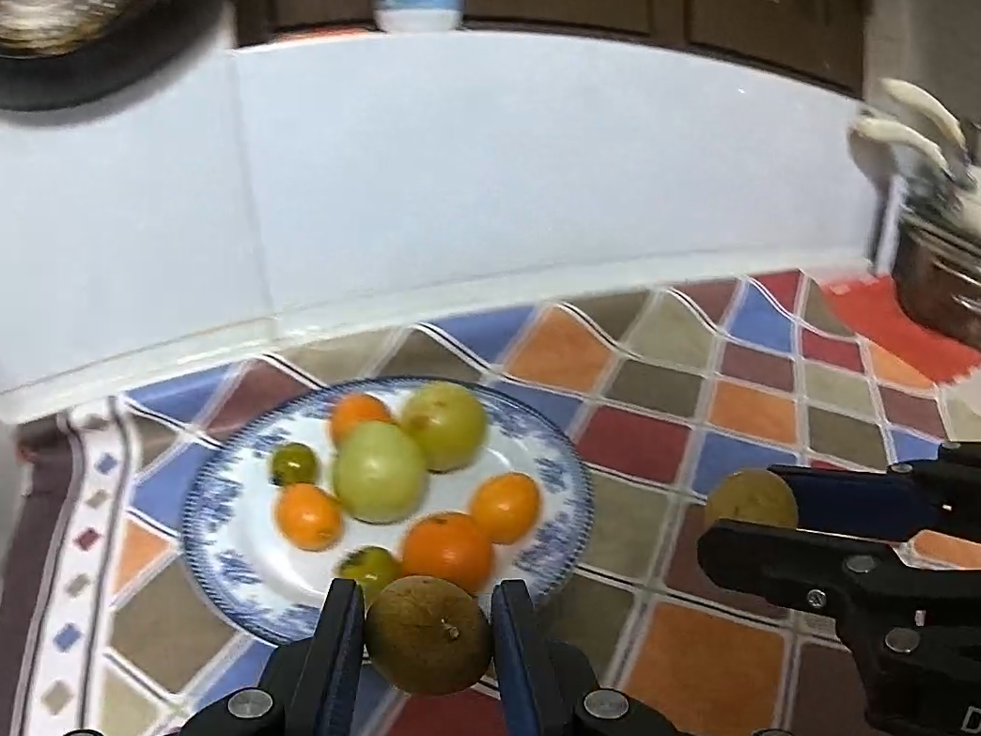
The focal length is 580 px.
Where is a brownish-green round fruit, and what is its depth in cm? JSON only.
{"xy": [429, 634], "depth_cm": 11.3}
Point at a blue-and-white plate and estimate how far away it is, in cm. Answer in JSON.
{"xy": [547, 460], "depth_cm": 31.6}
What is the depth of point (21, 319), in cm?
31.2
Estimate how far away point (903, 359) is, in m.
0.421
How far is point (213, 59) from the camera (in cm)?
27.1
